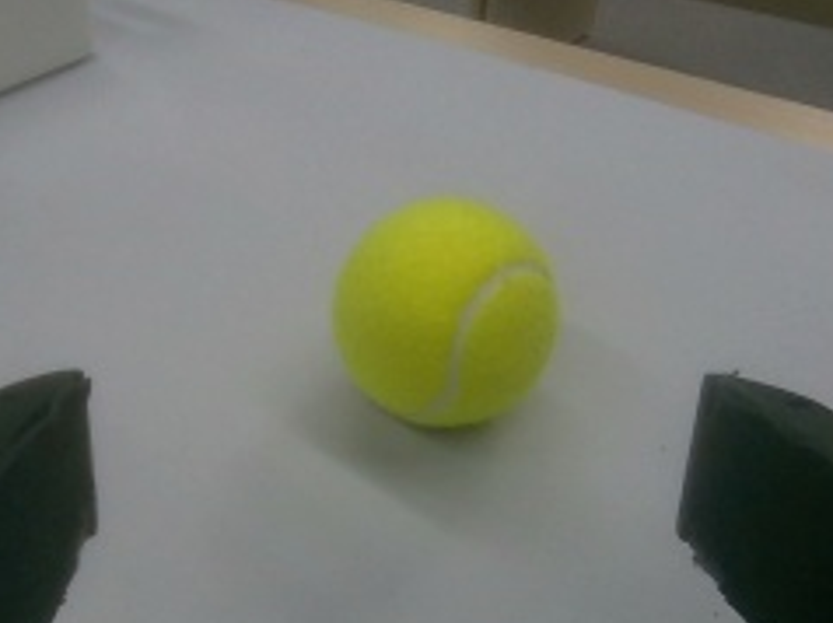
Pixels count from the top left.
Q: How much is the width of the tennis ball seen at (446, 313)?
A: ~6cm
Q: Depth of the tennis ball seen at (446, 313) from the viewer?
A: ~20cm
